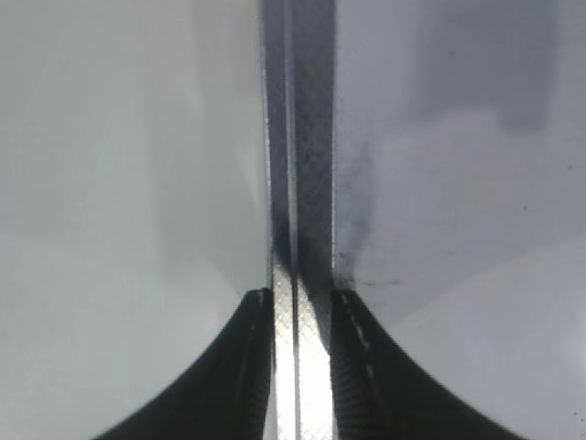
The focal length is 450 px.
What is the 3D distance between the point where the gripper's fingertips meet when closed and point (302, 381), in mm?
20

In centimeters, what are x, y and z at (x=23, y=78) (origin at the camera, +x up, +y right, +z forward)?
(3.0, -6.3, 10.7)

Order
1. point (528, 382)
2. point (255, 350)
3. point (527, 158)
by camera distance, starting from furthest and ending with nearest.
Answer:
point (528, 382)
point (527, 158)
point (255, 350)

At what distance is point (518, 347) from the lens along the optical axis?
5.06 inches

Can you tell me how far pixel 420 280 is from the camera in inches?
4.76

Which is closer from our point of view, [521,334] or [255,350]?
[255,350]

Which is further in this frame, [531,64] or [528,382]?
[528,382]

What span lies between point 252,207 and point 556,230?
0.08 meters

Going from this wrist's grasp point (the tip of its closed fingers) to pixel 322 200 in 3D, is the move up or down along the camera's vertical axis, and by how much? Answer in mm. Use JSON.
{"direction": "up", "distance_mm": 33}

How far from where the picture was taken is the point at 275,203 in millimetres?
112

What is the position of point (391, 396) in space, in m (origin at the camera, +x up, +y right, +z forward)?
(-0.030, 0.016, 0.072)

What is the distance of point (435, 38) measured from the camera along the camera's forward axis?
10.1cm

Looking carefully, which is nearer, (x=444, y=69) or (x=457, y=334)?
(x=444, y=69)

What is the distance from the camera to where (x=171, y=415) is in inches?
2.62

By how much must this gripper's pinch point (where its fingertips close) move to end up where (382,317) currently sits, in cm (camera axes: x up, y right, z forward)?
(0.1, 2.2, 0.4)

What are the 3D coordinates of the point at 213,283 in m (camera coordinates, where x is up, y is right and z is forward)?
(-0.021, -0.022, 0.123)

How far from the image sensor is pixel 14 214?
4.61 inches

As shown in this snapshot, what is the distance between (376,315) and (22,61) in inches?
4.27

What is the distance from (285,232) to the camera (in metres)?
0.11

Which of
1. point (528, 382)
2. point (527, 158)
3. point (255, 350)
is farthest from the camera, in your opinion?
point (528, 382)

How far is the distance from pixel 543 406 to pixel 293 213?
0.317 ft

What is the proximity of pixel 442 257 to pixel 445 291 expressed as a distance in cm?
1.0

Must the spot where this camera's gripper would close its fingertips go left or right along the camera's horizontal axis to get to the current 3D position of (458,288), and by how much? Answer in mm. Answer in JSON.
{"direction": "right", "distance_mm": 42}

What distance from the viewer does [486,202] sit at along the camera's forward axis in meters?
0.11

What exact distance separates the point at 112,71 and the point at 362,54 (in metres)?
0.06

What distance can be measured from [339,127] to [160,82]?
0.04m

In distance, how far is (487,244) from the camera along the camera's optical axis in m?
0.12
